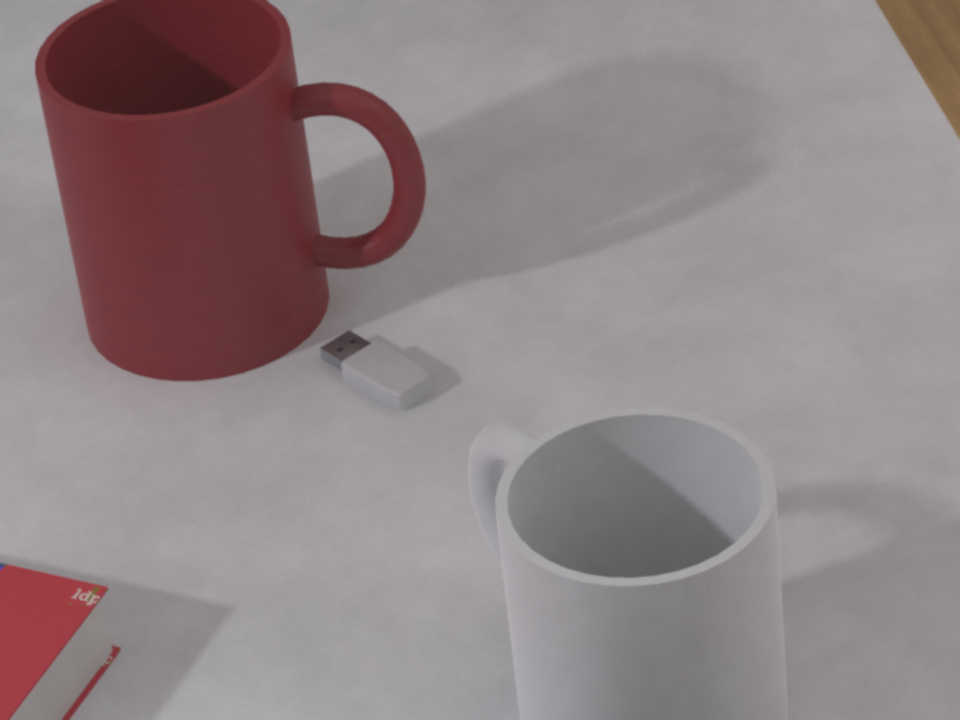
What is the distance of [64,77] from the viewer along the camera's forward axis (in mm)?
1015

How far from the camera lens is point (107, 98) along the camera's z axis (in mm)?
1035

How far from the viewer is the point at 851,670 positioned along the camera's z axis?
890mm

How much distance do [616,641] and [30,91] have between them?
42.6cm

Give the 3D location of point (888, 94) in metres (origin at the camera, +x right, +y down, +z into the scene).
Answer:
(0.135, -0.088, 1.112)

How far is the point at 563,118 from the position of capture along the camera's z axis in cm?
111.9

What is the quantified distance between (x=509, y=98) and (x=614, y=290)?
0.392ft

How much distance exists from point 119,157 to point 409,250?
125mm

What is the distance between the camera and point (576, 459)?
2.834 ft

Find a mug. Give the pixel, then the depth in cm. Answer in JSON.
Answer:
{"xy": [203, 182], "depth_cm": 97.9}

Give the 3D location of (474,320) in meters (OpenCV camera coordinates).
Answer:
(-0.002, -0.012, 1.032)

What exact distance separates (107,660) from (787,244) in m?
0.264

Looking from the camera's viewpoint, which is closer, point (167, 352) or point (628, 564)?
point (628, 564)

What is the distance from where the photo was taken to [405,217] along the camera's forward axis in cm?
101.0

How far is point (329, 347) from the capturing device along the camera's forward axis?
1.018 meters

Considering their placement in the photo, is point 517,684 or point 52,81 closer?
point 517,684

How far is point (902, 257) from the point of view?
103.7cm

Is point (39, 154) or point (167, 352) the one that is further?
point (39, 154)
